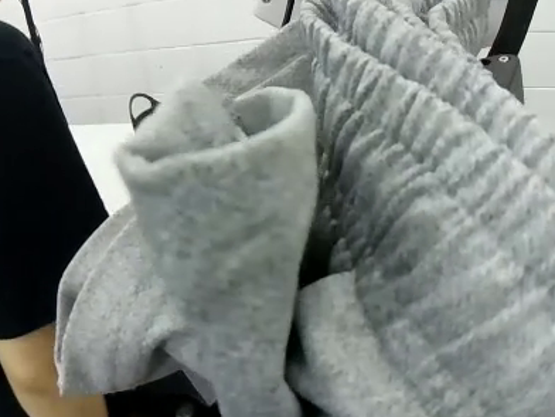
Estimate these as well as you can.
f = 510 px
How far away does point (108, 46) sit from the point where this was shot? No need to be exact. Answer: It's roughly 6 feet from the lens.
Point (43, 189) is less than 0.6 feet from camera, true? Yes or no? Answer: No.
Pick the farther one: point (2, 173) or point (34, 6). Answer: Point (34, 6) is further.
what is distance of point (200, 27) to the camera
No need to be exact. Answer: The depth is 6 feet.
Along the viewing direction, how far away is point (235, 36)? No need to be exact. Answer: It's 6 feet away.
